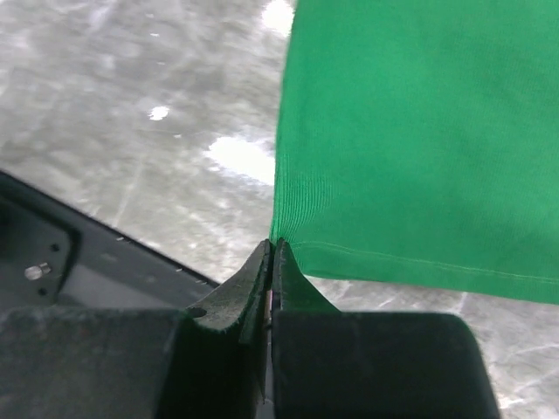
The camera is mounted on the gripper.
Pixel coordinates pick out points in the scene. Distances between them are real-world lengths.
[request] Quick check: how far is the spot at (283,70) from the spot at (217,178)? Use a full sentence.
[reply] The estimated distance from the spot at (217,178) to the spot at (283,70) is 7.7 centimeters.
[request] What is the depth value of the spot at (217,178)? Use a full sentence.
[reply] By my estimate, the spot at (217,178) is 22.0 centimeters from the camera.
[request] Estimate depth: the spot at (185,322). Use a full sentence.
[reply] The camera sees the spot at (185,322) at a depth of 3.5 centimeters.
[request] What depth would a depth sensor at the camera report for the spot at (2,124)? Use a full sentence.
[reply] The camera sees the spot at (2,124) at a depth of 23.3 centimeters.
